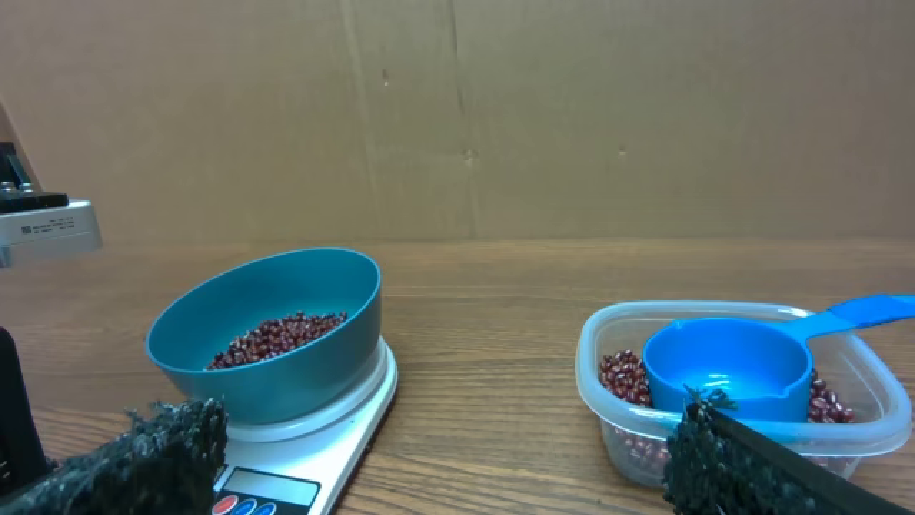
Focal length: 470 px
Q: Please estimate the fingertips' distance from the blue scoop at (741, 356). A rough figure will do.
A: ~0.28 m
Q: Relative to my gripper, is the bowl at (319, 281) on the left or the right?
A: Left
Q: Aligning with the scale at (293, 458). Lateral correction? Vertical correction? A rough figure will do.
A: 0.11 m left / 0.18 m down
Q: Distance the end effector must still advance to draw level with the bowl at (319, 281)? A rough figure will do.
A: ~0.30 m
